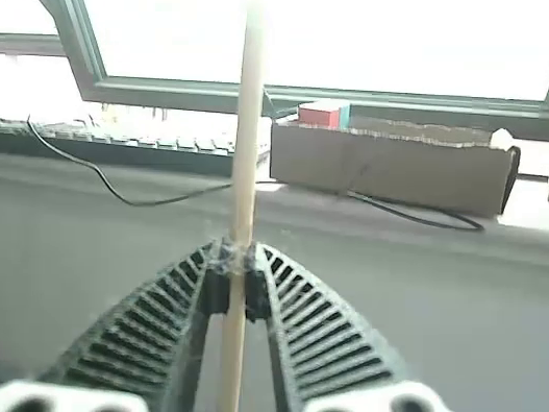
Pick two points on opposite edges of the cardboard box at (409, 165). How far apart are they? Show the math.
Real size ≈ 18.2 cm
Edges: (271, 152), (515, 175)
Size in the image = sqrt((515 - 271)^2 + (175 - 152)^2) = 245 px
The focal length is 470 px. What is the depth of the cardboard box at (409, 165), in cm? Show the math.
Distance = focal length * real size / size in the image = 470 * 18.2 / 245 = 34.9 cm
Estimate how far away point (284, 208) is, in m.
0.390
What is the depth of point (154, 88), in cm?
87.0
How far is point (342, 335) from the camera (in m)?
0.092
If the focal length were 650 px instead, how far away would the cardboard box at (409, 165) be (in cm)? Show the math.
Distance = focal length * real size / size in the image = 650 * 18.2 / 245 = 48.3 cm
